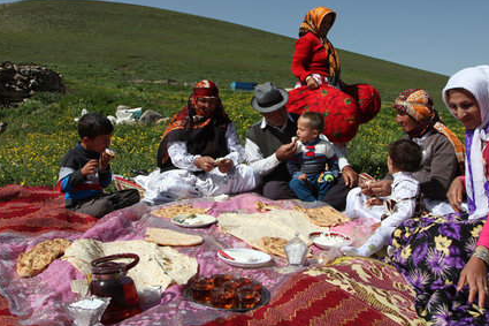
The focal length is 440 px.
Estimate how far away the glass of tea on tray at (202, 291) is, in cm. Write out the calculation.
Edge pixels: (202, 277), (202, 303)
Actual size ≈ 16.5 cm
Size in the image = 303 - 277 = 26 px
Distance = focal length * actual size / size in the image = 440 * 16.5 / 26 = 279.2 cm
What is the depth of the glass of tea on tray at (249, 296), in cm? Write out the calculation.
Edge pixels: (249, 285), (249, 309)
Actual size ≈ 14.9 cm
Size in the image = 309 - 285 = 24 px
Distance = focal length * actual size / size in the image = 440 * 14.9 / 24 = 273.2 cm
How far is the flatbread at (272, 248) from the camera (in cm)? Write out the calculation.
Edge pixels: (257, 243), (285, 247)
Actual size ≈ 23.7 cm
Size in the image = sqrt((285 - 257)^2 + (247 - 243)^2) = 28 px
Distance = focal length * actual size / size in the image = 440 * 23.7 / 28 = 372.4 cm
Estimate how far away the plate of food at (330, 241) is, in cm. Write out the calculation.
Edge pixels: (309, 240), (351, 240)
Actual size ≈ 36.4 cm
Size in the image = 351 - 309 = 42 px
Distance = focal length * actual size / size in the image = 440 * 36.4 / 42 = 381.3 cm
